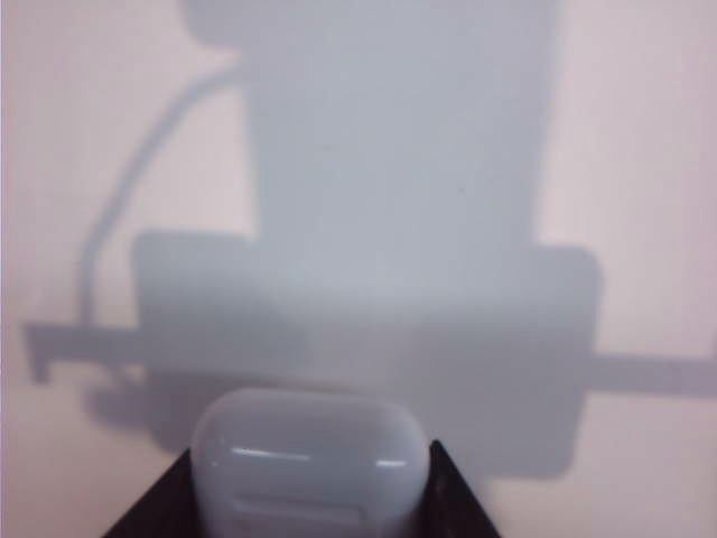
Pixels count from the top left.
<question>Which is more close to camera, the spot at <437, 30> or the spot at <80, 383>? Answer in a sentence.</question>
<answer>For the spot at <437, 30> versus the spot at <80, 383>, closer to the camera is the spot at <437, 30>.</answer>
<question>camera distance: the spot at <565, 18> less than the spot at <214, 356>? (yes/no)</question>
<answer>yes</answer>
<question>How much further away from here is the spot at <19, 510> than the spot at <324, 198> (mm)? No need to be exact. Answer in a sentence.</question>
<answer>The camera's distance to the spot at <19, 510> is greater than its distance to the spot at <324, 198> by 34 millimeters.</answer>
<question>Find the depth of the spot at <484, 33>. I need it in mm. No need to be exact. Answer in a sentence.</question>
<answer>The spot at <484, 33> lies at roughly 107 millimeters from the camera.</answer>
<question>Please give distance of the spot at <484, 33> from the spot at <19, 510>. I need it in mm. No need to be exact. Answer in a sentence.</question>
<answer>The vector from the spot at <484, 33> to the spot at <19, 510> has a length of 186 millimeters.</answer>
